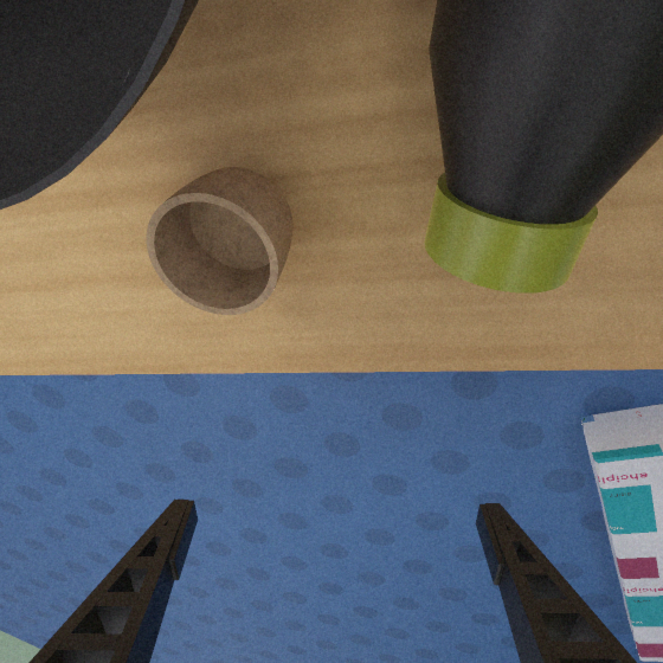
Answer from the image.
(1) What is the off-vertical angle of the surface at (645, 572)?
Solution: 90°
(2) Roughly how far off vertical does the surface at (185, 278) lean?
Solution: 1°
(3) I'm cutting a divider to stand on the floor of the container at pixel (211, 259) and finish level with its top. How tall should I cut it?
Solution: 1.8 cm
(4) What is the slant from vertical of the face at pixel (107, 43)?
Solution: 31°
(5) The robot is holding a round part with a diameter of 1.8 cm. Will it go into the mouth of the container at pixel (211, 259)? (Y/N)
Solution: Y
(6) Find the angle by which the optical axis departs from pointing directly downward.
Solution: 39°
